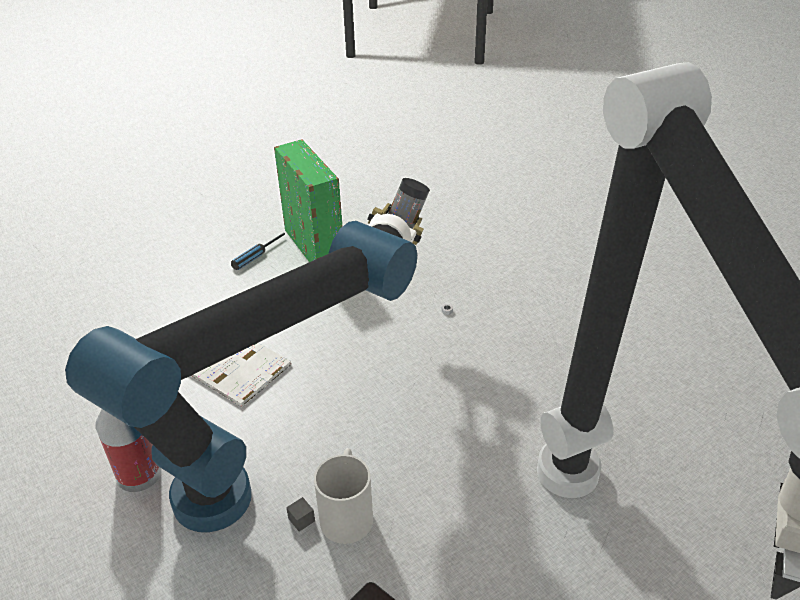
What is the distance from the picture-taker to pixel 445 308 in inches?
60.51

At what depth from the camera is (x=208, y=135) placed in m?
2.058

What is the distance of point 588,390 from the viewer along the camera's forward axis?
3.534 ft

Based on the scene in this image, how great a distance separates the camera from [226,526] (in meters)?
1.178

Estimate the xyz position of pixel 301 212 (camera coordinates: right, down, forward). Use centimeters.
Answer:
(-19.2, -17.1, 158.7)

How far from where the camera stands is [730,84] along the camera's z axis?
222.5 cm

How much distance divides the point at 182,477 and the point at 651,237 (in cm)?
108.0

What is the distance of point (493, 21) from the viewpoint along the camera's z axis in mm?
2583

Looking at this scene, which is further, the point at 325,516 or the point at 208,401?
the point at 208,401

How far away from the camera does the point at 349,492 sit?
1205mm

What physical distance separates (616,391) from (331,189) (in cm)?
63.0

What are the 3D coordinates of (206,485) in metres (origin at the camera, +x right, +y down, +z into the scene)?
(-0.263, 0.252, 1.104)

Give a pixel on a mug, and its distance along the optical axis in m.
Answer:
[342,484], 1.192 m

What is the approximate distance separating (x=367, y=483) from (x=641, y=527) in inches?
15.94

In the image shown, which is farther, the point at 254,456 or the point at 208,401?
the point at 208,401

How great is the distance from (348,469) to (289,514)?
109 millimetres

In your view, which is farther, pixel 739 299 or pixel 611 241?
pixel 611 241

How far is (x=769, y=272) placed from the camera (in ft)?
2.361
